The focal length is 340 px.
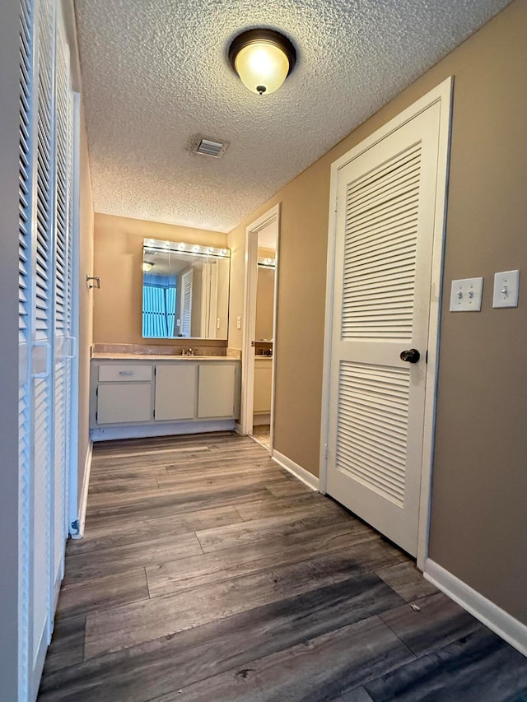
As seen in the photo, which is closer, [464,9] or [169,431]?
[464,9]

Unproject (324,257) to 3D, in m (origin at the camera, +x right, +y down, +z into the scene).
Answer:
(0.41, -0.63, 2.24)

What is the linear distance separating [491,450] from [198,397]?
265 cm

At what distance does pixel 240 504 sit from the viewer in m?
2.03

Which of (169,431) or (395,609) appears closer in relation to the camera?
(395,609)

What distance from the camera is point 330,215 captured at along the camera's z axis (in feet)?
7.08

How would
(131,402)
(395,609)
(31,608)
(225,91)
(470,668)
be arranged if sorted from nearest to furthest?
(31,608), (470,668), (395,609), (225,91), (131,402)

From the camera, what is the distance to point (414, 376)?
5.12 feet

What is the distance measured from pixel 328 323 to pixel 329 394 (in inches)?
18.0

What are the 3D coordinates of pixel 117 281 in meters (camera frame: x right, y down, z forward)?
(-1.56, -0.74, 3.59)

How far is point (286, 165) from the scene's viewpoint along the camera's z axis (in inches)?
94.1

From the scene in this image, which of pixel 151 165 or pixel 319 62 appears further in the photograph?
pixel 151 165

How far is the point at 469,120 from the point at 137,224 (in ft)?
10.5

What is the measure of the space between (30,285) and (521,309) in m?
1.45

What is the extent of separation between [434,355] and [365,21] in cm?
134

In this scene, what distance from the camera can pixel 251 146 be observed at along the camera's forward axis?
2.15 m

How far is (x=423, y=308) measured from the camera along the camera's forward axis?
1518mm

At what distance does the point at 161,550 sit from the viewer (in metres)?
1.58

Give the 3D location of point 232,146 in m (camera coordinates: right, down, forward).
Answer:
(-0.20, -1.32, 2.16)

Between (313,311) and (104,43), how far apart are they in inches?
67.9

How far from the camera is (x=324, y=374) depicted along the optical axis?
7.25 feet

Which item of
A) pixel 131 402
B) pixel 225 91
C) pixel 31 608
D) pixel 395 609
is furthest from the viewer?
pixel 131 402

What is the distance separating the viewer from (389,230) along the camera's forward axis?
5.65 ft
